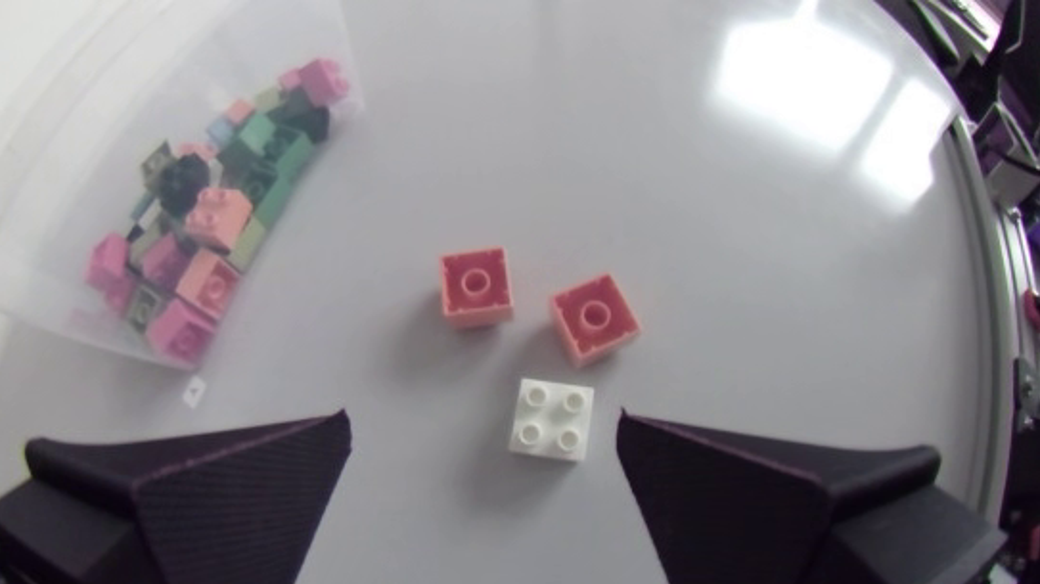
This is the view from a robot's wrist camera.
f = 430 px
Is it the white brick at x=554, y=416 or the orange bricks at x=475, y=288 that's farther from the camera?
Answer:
the orange bricks
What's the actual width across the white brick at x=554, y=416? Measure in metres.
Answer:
0.031 metres
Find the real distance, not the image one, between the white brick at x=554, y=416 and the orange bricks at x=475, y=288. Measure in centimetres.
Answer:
7.1 centimetres
